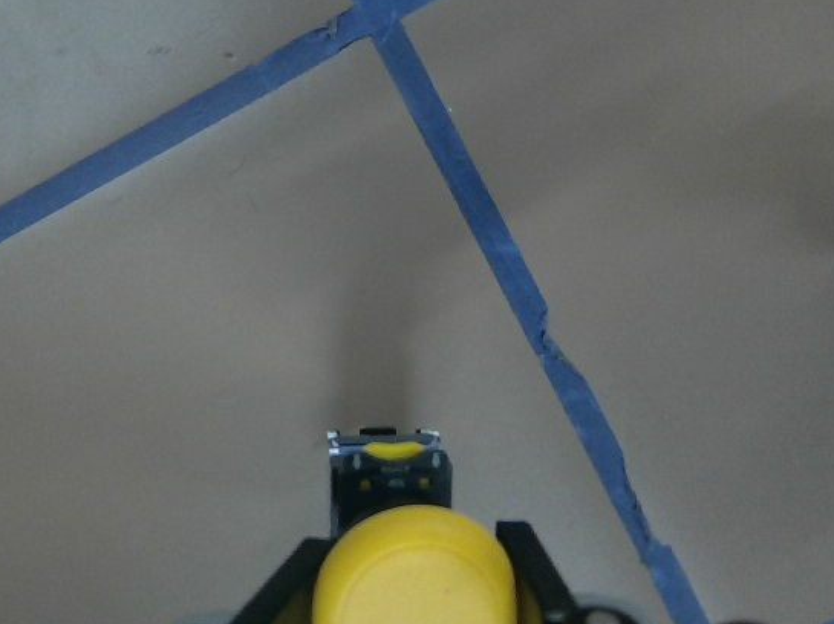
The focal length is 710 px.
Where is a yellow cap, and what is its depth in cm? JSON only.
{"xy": [417, 594], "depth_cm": 13.0}
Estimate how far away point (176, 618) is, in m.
0.233
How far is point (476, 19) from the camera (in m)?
0.211
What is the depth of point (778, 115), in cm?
20.7
